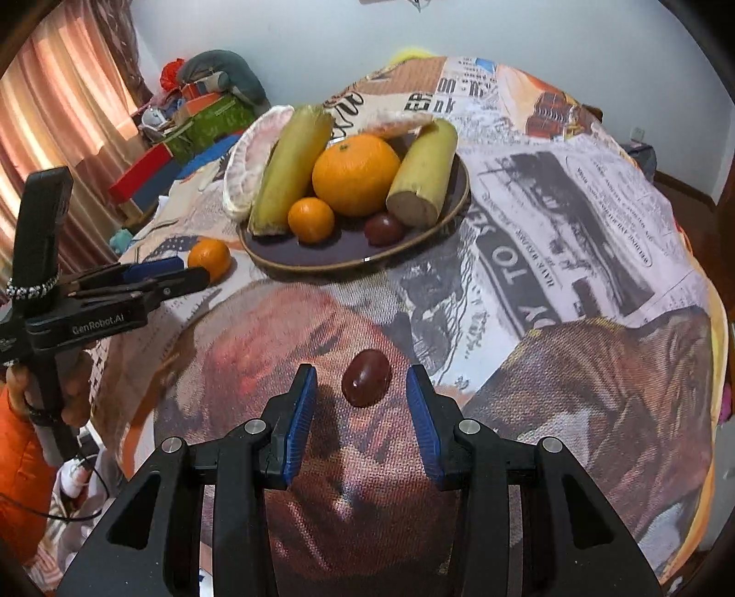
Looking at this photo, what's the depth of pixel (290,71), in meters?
1.137 meters from the camera.

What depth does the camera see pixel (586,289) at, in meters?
Maybe 0.128 meters.

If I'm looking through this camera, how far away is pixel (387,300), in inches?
About 6.1 inches from the camera.

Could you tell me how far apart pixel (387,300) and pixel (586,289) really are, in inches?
Somewhere around 4.8 inches.

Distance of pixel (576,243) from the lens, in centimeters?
Close to 14.8 centimeters.

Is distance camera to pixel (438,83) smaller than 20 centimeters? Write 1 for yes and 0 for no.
0

